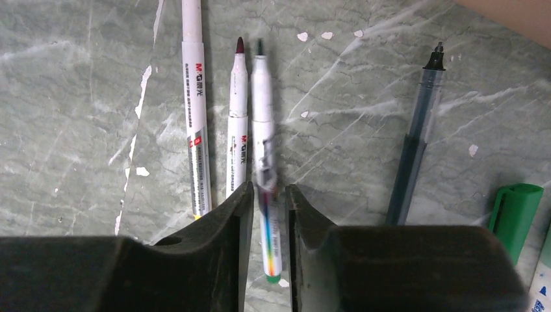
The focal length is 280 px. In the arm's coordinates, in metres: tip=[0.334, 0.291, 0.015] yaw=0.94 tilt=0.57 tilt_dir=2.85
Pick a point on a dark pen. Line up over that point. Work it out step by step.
Dark pen: pixel (416, 136)
Where the gripper would land: (270, 189)
Error right in the image ~ 0.067 m
Error up in the image ~ 0.033 m
Image right, in the arm's axes = (cos(yaw), sin(yaw)) = (cos(0.94), sin(0.94)) = (0.590, 0.808)
Image up, in the arm's axes = (-sin(yaw), cos(yaw)) = (-0.808, 0.590)
Move = error right * image right + error up * image up = 0.067 * (0.590, 0.808) + 0.033 * (-0.808, 0.590) = (0.013, 0.074) m
Target = tip + move = (0.334, 0.291) + (0.013, 0.074) = (0.347, 0.365) m
Distance to move = sqrt(0.013**2 + 0.074**2) = 0.075 m
Lined up before the move (within 0.02 m)? 0.075 >= 0.02, so no
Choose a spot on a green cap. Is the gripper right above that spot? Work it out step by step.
Green cap: pixel (516, 210)
Where the gripper would land: (270, 189)
Error right in the image ~ 0.114 m
Error up in the image ~ 0.002 m
Image right, in the arm's axes = (cos(yaw), sin(yaw)) = (cos(0.94), sin(0.94)) = (0.590, 0.808)
Image up, in the arm's axes = (-sin(yaw), cos(yaw)) = (-0.808, 0.590)
Move = error right * image right + error up * image up = 0.114 * (0.590, 0.808) + 0.002 * (-0.808, 0.590) = (0.066, 0.093) m
Target = tip + move = (0.334, 0.291) + (0.066, 0.093) = (0.400, 0.384) m
Distance to move = sqrt(0.066**2 + 0.093**2) = 0.114 m
Lined up (within 0.02 m)? 0.114 >= 0.02, so no
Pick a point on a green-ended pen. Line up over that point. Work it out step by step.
Green-ended pen: pixel (263, 130)
Where the gripper would land: (270, 189)
Error right in the image ~ -0.003 m
Error up in the image ~ 0.031 m
Image right, in the arm's axes = (cos(yaw), sin(yaw)) = (cos(0.94), sin(0.94)) = (0.590, 0.808)
Image up, in the arm's axes = (-sin(yaw), cos(yaw)) = (-0.808, 0.590)
Move = error right * image right + error up * image up = -0.003 * (0.590, 0.808) + 0.031 * (-0.808, 0.590) = (-0.027, 0.016) m
Target = tip + move = (0.334, 0.291) + (-0.027, 0.016) = (0.307, 0.307) m
Distance to move = sqrt((-0.027)**2 + 0.016**2) = 0.031 m
Lined up before the move (within 0.02 m)? 0.031 >= 0.02, so no
